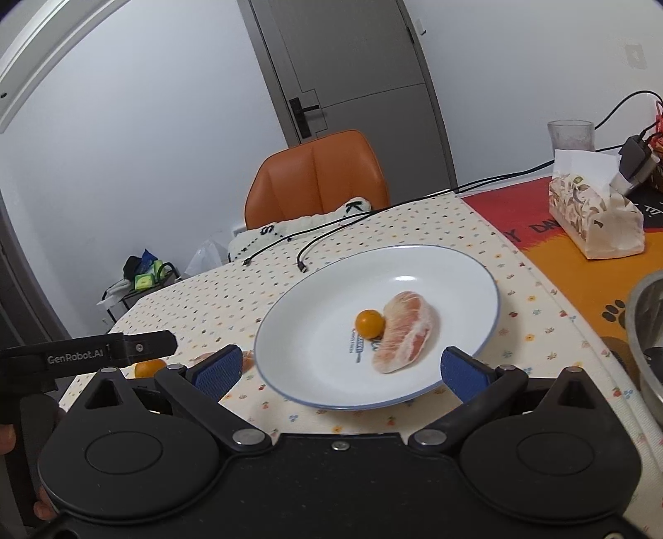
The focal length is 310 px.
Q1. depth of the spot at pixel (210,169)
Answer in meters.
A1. 1.649 m.

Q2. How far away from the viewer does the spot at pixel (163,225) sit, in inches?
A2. 69.6 in.

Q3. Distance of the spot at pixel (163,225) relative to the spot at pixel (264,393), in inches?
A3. 75.4 in.

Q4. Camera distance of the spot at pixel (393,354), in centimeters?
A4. 22.2 cm.

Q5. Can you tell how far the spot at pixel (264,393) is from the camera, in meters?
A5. 0.253 m.

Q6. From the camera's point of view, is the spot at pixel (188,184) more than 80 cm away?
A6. Yes.

